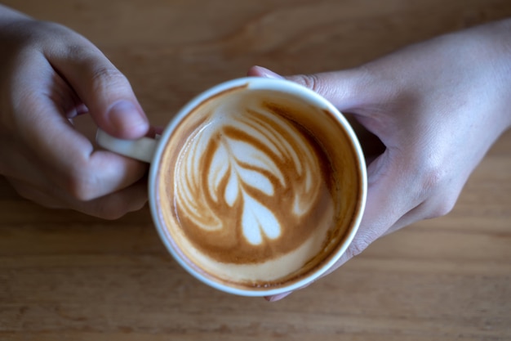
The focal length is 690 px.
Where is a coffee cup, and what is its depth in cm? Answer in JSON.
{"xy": [253, 185], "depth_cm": 31.5}
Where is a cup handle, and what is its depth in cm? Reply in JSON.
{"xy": [128, 146], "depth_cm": 27.5}
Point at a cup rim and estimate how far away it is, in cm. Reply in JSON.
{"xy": [271, 87], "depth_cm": 27.4}
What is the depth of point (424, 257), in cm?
35.6
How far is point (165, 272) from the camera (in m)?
0.35
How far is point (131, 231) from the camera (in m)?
0.36
